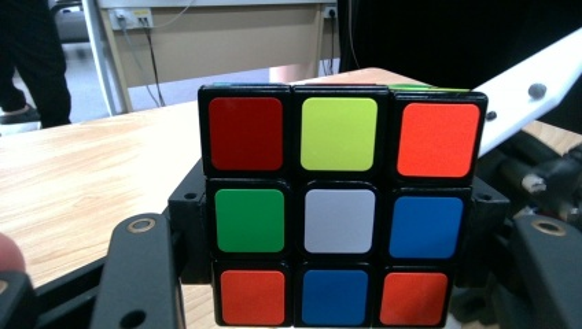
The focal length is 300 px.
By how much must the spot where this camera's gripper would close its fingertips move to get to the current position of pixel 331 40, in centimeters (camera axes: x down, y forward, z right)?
(-80.1, 178.4, 25.0)

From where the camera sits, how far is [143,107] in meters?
1.509

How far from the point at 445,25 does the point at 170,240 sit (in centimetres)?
126.9

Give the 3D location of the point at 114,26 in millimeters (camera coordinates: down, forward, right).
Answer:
(-591, 1265, -754)

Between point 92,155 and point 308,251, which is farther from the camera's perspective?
point 92,155

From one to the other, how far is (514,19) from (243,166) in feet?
3.796

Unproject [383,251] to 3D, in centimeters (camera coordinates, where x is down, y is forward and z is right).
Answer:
(2.1, 7.3, 2.3)

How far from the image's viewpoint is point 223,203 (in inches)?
2.82

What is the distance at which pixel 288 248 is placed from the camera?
7.4cm

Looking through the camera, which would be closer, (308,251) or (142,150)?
(308,251)

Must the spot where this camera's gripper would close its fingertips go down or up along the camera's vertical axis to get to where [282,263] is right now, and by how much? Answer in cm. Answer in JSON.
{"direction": "down", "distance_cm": 1.7}

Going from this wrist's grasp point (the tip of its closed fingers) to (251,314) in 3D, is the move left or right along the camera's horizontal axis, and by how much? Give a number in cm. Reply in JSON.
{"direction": "left", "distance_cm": 2.0}

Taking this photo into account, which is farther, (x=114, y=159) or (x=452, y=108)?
(x=114, y=159)

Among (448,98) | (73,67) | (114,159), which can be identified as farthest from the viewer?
(73,67)

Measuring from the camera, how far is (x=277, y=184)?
69 millimetres

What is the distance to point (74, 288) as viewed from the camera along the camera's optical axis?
65 millimetres

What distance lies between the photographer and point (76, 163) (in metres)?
0.322

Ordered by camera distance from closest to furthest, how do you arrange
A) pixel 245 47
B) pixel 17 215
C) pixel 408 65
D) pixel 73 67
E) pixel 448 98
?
pixel 448 98
pixel 17 215
pixel 408 65
pixel 245 47
pixel 73 67

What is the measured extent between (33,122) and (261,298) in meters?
2.065

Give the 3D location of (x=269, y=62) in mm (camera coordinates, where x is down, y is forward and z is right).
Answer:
(-605, 1760, -124)

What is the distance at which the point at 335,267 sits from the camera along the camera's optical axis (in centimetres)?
7.4

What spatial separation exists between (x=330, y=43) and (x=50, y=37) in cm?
145.4

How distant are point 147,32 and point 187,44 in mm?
183

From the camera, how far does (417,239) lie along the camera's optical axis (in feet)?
0.236

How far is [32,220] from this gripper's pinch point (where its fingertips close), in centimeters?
27.0

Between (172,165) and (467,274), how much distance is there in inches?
12.11

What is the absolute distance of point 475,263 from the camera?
75mm
